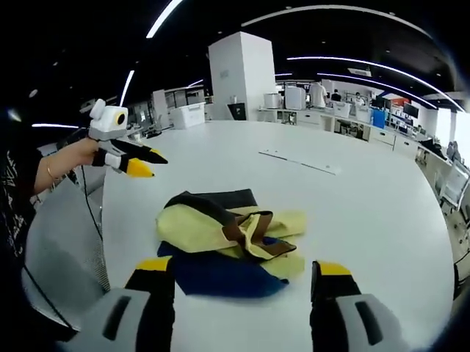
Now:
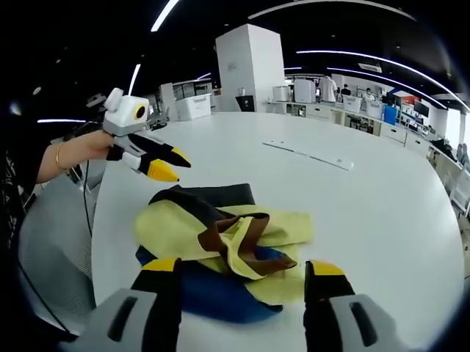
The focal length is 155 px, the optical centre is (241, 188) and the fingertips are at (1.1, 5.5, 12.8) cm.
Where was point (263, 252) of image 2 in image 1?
[269, 241]
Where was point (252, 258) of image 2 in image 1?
[262, 245]
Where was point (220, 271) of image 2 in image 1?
[238, 257]
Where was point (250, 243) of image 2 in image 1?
[259, 234]
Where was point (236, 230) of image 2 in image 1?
[249, 224]
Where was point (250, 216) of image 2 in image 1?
[258, 213]
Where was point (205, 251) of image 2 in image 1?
[227, 241]
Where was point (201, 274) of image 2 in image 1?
[221, 261]
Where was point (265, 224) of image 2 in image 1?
[270, 219]
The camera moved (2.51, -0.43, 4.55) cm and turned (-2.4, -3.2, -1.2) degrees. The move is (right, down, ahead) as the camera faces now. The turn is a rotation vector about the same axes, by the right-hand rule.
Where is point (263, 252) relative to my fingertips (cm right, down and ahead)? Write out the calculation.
Match in image 1: (269, 241)
Lens distortion: too large to triangulate
Depth by eye ≈ 15.1 cm
Right of the camera ≈ 2.3 cm
Down from the camera ≈ 6.8 cm
From the fingertips = (right, down, depth) - fingertips = (2.3, 6.8, 15.1) - (1.1, 5.5, 12.8) = (1.2, 1.3, 2.3) cm
Would closing now pinch that exact spot? no
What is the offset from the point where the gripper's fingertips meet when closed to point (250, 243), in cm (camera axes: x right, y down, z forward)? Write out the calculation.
Match in image 1: (259, 234)
Lens distortion: small
Corrected for the turn = (259, 234) rotated by (2.4, 3.2, 1.2) degrees = (267, 228)
Disparity in x = 267 - 250 = 17 px
Pixels from centre = 267 - 241 = 26 px
Depth = (focal length × move right - pixels from centre × move ahead) / disparity = (155 × 2.51 - 26 × 4.55) / 17 = (389.05 - 118.3) / 17 = 270.75 / 17 = 15.9 cm
Right of the camera ≈ 1.0 cm
Down from the camera ≈ 5.9 cm
From the fingertips = (right, down, depth) - fingertips = (1.0, 5.9, 15.9) - (1.1, 5.5, 12.8) = (-0.1, 0.4, 3.1) cm
Would closing now pinch that exact spot? no
